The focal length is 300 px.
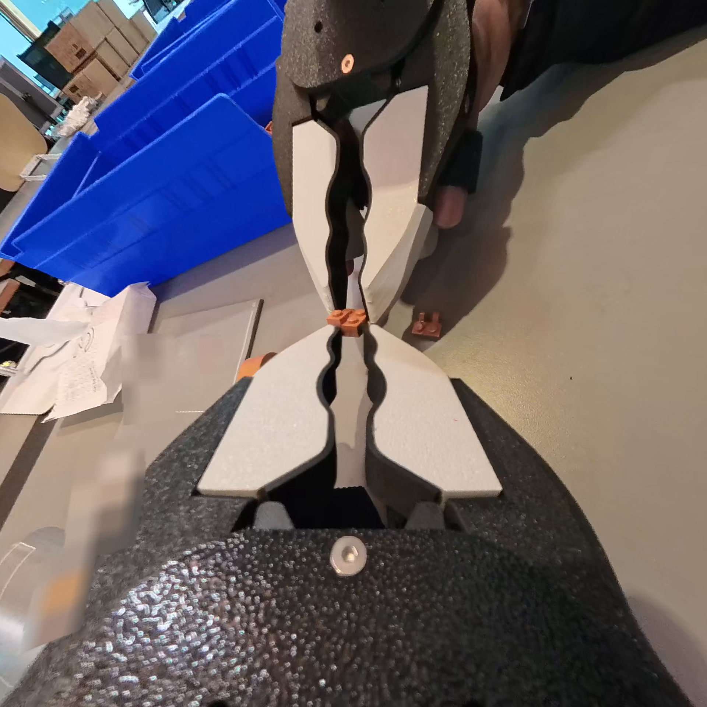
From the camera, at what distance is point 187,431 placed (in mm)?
76

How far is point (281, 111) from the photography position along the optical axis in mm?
143

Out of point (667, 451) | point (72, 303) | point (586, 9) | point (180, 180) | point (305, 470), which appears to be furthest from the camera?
point (72, 303)

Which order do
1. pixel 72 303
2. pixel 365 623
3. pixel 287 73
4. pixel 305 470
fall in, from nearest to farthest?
pixel 365 623
pixel 305 470
pixel 287 73
pixel 72 303

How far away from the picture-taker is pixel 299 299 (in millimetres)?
228

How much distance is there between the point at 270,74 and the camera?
1.055 feet

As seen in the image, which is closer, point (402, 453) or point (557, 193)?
point (402, 453)

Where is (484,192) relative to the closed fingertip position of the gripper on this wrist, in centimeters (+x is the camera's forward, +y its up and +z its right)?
(5.2, 9.5, 8.7)

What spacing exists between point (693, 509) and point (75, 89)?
116.37 inches

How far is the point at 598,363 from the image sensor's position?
0.425ft

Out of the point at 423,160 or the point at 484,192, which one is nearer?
the point at 423,160

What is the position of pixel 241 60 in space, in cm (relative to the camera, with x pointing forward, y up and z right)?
(31.3, 31.0, -11.9)

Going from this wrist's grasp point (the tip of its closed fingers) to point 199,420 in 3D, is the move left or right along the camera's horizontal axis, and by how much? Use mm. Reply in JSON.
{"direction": "left", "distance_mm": 40}

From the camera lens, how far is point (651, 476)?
0.108 m

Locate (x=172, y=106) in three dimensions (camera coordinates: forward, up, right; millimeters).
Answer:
(343, 286, -210)

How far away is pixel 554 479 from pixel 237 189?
27.0cm

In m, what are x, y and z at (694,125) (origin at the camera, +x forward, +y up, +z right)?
(0.153, 0.118, 0.176)

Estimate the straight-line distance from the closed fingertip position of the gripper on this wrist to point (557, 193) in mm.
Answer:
147

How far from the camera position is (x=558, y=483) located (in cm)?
6.5

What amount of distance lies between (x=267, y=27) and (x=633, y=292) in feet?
1.300

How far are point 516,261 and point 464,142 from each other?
69 mm

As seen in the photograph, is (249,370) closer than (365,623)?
No

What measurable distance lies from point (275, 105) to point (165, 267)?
231 millimetres

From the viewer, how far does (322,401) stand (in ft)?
0.279

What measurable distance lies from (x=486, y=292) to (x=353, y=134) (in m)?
0.107

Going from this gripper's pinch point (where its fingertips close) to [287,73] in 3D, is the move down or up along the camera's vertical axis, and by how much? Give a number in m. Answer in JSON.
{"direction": "up", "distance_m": 0.115}

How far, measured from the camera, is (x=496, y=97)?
227mm
